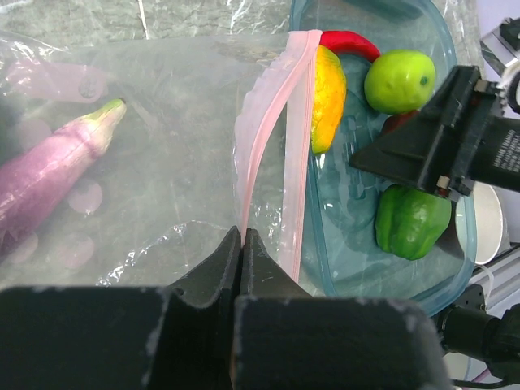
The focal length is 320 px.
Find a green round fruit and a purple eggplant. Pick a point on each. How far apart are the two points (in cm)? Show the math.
Green round fruit: pixel (400, 81), depth ≈ 36.0 cm
Purple eggplant: pixel (36, 179), depth ≈ 23.2 cm
Gap across the image ≈ 34.6 cm
Depth gap = 36.0 − 23.2 = 12.8 cm
Total distance = √(gap across the image² + depth gap²) = √(34.6² + 12.8²) = 36.9 cm
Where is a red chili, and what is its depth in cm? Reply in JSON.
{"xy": [342, 42], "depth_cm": 36.8}
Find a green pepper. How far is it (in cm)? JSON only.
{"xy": [412, 218], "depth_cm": 36.4}
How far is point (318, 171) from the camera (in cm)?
37.5
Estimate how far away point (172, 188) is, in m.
0.296
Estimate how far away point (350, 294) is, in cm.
39.2
